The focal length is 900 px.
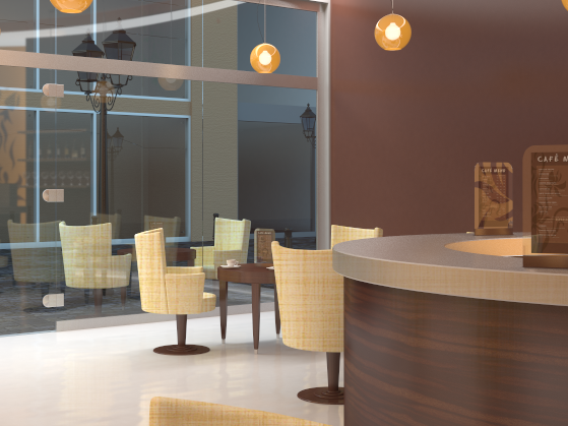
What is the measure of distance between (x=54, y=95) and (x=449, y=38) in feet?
12.7

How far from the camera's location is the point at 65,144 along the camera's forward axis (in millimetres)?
8567

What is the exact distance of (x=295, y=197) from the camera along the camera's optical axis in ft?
33.5

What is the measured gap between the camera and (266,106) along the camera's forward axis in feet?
32.7

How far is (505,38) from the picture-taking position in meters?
8.23

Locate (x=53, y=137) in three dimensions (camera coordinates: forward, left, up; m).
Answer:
(8.49, 2.20, 0.72)

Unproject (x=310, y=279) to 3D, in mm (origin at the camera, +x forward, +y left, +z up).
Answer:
(5628, -163, -409)

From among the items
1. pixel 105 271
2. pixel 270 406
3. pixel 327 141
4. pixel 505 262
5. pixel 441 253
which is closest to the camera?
pixel 505 262

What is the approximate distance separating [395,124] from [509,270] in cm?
667

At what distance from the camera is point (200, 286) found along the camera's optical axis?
24.0 ft

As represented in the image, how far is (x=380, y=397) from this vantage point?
3.56m

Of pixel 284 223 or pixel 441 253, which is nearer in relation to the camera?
pixel 441 253

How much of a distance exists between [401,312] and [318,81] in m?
7.22

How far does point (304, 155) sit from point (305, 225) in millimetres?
801

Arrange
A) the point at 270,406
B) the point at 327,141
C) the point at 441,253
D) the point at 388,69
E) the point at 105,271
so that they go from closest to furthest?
the point at 441,253 → the point at 270,406 → the point at 105,271 → the point at 388,69 → the point at 327,141

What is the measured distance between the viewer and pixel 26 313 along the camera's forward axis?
8.38 metres

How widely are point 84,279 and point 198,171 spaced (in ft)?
5.48

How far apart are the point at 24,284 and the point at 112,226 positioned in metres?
1.03

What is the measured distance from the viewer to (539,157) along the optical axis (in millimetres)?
3083

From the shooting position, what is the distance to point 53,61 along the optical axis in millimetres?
8461

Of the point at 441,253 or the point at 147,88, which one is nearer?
the point at 441,253

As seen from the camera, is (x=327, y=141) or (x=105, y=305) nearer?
(x=105, y=305)

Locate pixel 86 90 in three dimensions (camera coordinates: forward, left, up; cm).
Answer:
(868, 192, 119)
